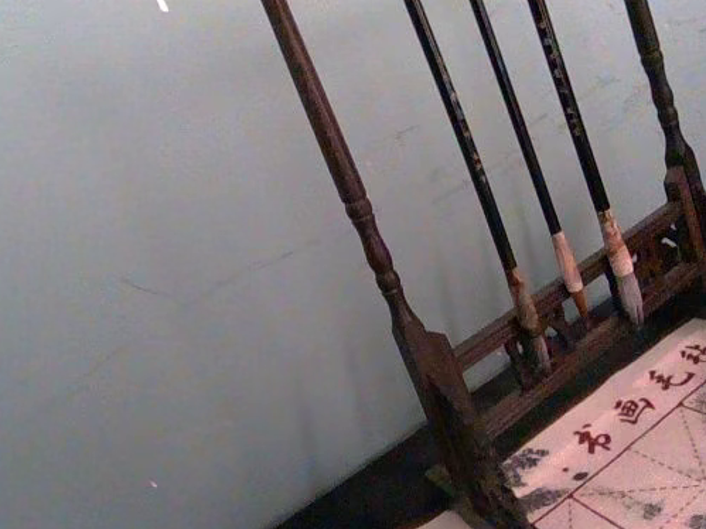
Which one is more distant from the lens: pixel (644, 152) or pixel (215, 487)? Answer in a sentence. -> Between pixel (644, 152) and pixel (215, 487), the one lying at greater depth is pixel (644, 152).
what depth is pixel (443, 522) at
Roughly is fine. Answer in a sentence. -> Seen from the camera, pixel (443, 522) lies at a depth of 0.29 metres.
Of pixel (67, 4) and pixel (360, 388), which lies nearer to the camera? Answer in a sentence. -> When pixel (67, 4) and pixel (360, 388) are compared by distance to the camera, the closer is pixel (67, 4).
Taking depth into account, what's the distance between pixel (443, 522) and pixel (215, 487)? Roughly is fine. Tell me briefly. -> The distance separating pixel (443, 522) and pixel (215, 487) is roughly 0.19 metres.
If I drew a straight line from pixel (644, 152) to pixel (61, 143), how long would it be? Roughly is fine. Tell me briefly. -> The 3D distance between pixel (644, 152) and pixel (61, 143) comes to 0.46 metres.
